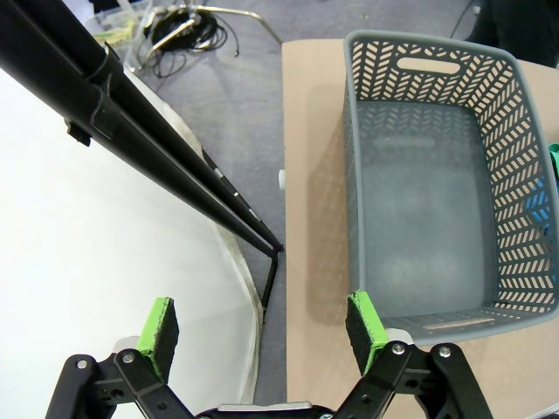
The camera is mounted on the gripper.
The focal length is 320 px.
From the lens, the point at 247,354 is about 105 cm away.
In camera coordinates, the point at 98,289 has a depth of 41 cm.
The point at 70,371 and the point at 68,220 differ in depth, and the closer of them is the point at 70,371.
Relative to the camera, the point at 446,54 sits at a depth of 30 cm.
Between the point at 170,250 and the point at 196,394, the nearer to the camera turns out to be the point at 196,394.
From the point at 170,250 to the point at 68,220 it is 32 cm.
